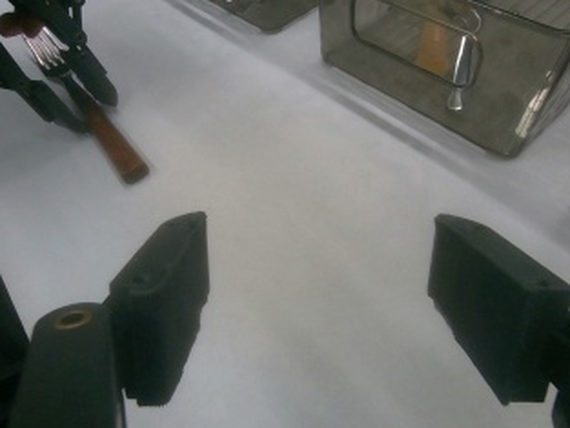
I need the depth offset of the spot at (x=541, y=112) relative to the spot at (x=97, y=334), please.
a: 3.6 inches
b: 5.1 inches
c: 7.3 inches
b
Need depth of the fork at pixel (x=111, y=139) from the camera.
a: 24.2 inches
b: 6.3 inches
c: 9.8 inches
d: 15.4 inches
c
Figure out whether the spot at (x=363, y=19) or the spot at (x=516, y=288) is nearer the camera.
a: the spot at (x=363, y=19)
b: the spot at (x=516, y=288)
b
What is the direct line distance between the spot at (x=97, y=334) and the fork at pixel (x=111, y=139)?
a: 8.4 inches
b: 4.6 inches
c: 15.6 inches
a
